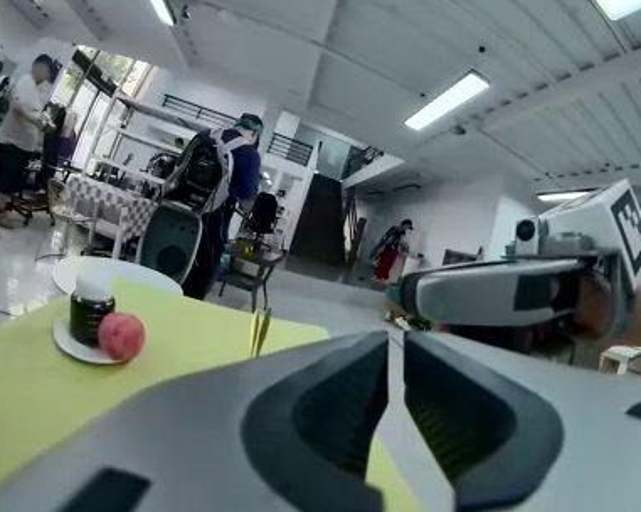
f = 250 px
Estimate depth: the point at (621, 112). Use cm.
96.5 centimetres
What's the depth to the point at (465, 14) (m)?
1.050 metres
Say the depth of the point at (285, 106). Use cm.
320.9 centimetres
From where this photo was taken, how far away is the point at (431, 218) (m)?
4.115 metres
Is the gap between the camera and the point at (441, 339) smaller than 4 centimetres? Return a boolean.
false
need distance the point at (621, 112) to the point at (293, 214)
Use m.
4.858 metres
